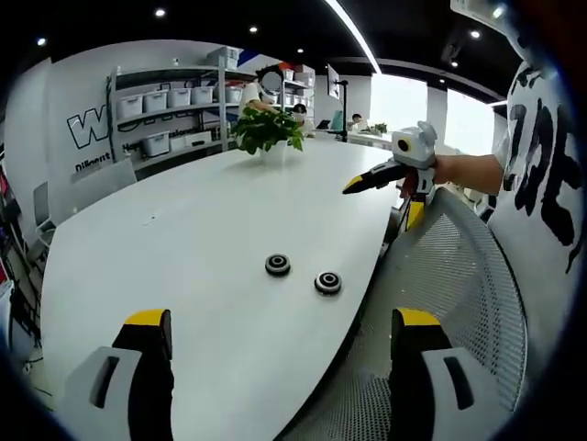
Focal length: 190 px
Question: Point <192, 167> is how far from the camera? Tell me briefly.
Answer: 101.9 cm or so.

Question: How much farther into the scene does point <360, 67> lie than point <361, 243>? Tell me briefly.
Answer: Close to 329.6 cm.

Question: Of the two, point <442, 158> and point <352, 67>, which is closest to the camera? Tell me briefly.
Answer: It looks like point <442, 158> is nearer.

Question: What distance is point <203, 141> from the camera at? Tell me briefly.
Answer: Roughly 231.1 cm.

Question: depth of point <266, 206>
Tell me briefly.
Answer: It's about 55.6 cm away.

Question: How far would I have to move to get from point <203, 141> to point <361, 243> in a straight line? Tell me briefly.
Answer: approx 262.4 cm

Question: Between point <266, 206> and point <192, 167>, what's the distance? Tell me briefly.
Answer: Roughly 75.1 cm.

